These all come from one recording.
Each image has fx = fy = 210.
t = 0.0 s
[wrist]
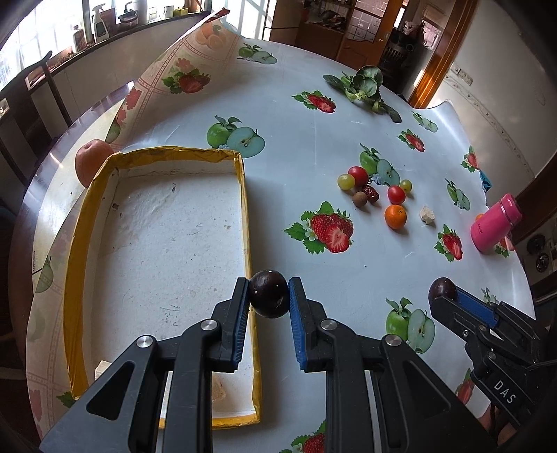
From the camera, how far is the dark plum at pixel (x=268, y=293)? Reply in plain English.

The distance from the camera to the dark plum at pixel (x=268, y=293) is 107 millimeters.

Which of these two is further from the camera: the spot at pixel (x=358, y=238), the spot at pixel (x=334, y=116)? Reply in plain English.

As for the spot at pixel (x=358, y=238) and the spot at pixel (x=334, y=116), the farther away is the spot at pixel (x=334, y=116).

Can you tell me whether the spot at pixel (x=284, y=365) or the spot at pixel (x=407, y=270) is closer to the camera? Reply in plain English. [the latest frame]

Looking at the spot at pixel (x=284, y=365) and the spot at pixel (x=407, y=270), the camera sits closer to the spot at pixel (x=284, y=365).

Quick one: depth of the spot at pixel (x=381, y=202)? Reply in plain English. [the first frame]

The camera sees the spot at pixel (x=381, y=202) at a depth of 302 millimeters.

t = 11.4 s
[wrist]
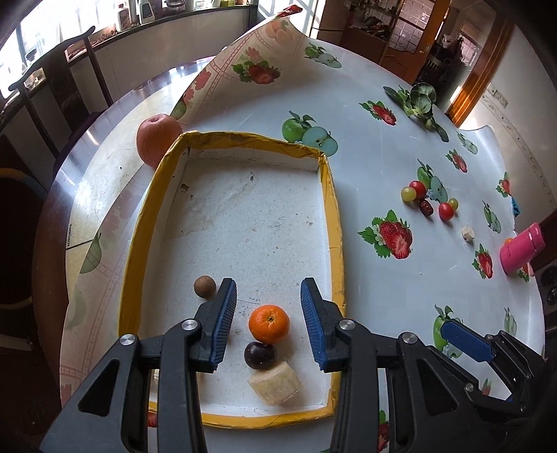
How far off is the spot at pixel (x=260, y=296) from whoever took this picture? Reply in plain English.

From the viewpoint of this photo, the spot at pixel (x=260, y=296) is 202 millimeters away.

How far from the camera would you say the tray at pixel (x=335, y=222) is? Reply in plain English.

Looking through the camera, the tray at pixel (x=335, y=222) is about 210 millimeters away.

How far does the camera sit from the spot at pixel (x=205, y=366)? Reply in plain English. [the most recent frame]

The spot at pixel (x=205, y=366) has a depth from the camera of 64 millimeters.

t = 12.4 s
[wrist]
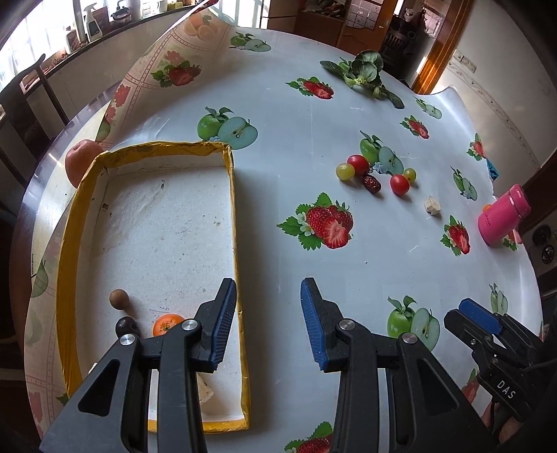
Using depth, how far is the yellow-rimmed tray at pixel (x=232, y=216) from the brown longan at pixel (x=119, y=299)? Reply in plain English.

The segment joining the yellow-rimmed tray at pixel (x=232, y=216) and the brown longan at pixel (x=119, y=299) has a length of 139 millimeters.

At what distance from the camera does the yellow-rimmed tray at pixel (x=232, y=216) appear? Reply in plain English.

Seen from the camera, the yellow-rimmed tray at pixel (x=232, y=216) lies at a depth of 188 millimeters.

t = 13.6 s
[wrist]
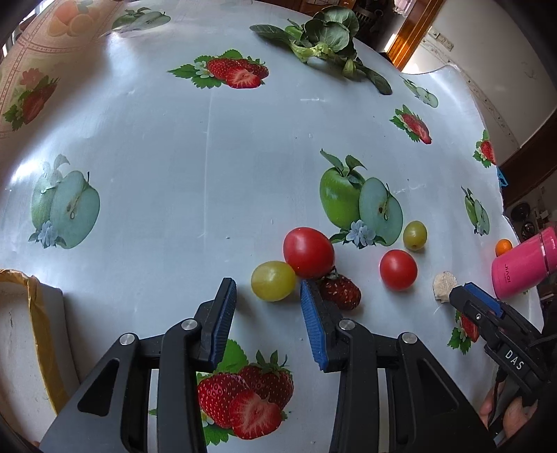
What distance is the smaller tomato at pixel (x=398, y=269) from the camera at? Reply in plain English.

From the lens, the smaller tomato at pixel (x=398, y=269) is about 131 millimeters away.

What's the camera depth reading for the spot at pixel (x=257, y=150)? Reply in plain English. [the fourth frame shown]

Seen from the camera, the spot at pixel (x=257, y=150) lies at a depth of 149 millimeters.

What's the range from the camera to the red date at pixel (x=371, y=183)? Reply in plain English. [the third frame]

Relative to the camera, the red date at pixel (x=371, y=183) sits at a depth of 266 millimeters.

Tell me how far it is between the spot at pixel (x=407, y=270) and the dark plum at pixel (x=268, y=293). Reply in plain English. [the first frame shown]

The direct distance between the spot at pixel (x=407, y=270) and the dark plum at pixel (x=268, y=293) works out to 239 millimeters.

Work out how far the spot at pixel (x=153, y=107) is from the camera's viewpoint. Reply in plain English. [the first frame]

The spot at pixel (x=153, y=107) sits 298 millimeters from the camera.

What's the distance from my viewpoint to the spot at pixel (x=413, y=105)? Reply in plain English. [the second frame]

The spot at pixel (x=413, y=105) appears at a camera distance of 368 millimeters.

